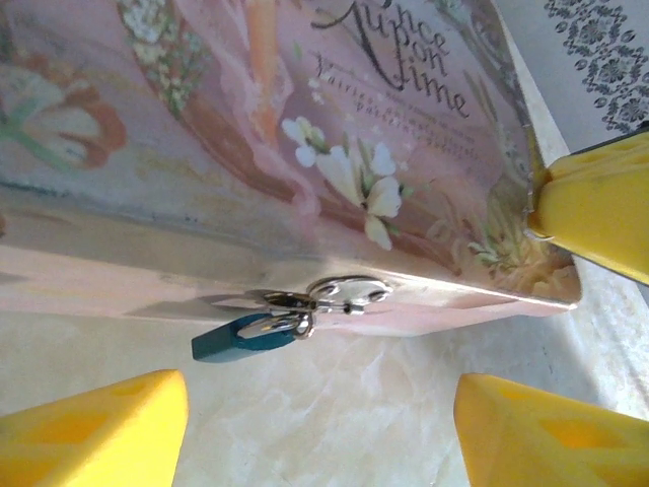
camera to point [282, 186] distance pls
Looking through the camera, point [282, 186] is about 0.082 m away.
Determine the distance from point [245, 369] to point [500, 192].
A straight line from point [245, 369] to point [500, 192] would be 0.116 m long.
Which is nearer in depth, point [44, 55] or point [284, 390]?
Out of point [44, 55] and point [284, 390], closest to the camera is point [44, 55].
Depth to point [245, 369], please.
Point [245, 369] appears at a camera distance of 0.153 m.
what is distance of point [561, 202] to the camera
The range from the camera to point [561, 202] is 0.121 m.
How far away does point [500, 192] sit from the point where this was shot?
From where the picture was taken, point [500, 192] is about 0.144 m away.
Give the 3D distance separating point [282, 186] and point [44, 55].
A straight line from point [282, 186] to point [44, 55] would be 0.044 m long.
